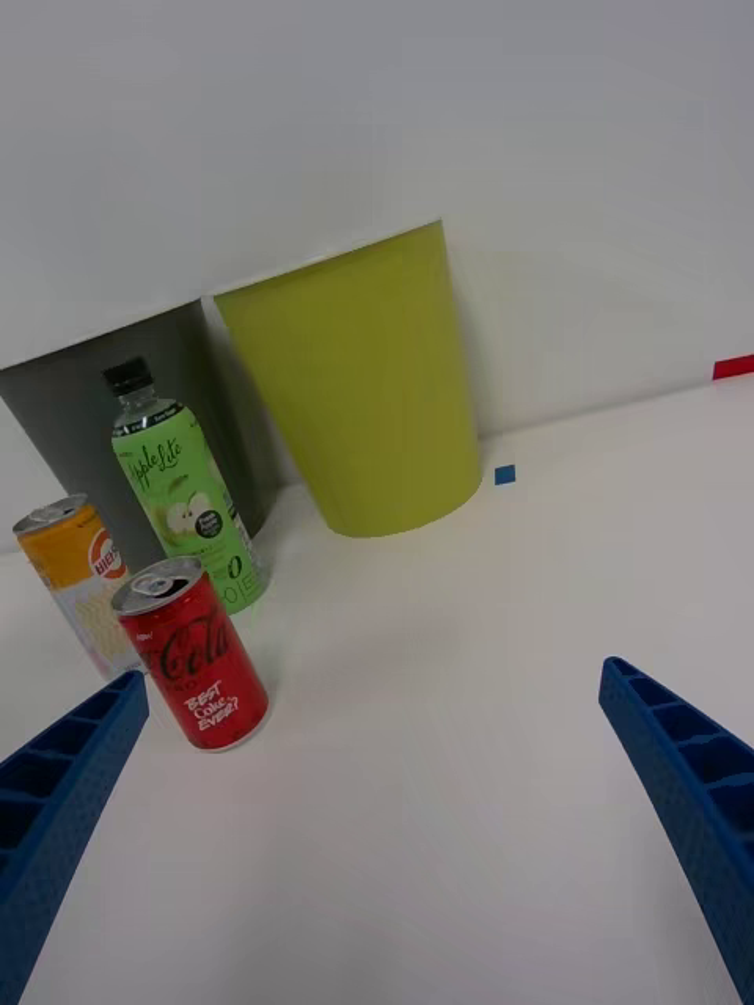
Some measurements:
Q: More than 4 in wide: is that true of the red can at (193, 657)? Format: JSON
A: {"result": false}
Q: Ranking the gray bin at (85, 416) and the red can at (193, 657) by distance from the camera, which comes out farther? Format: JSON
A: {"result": "gray bin"}
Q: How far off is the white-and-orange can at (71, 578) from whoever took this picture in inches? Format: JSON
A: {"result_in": 16.2}
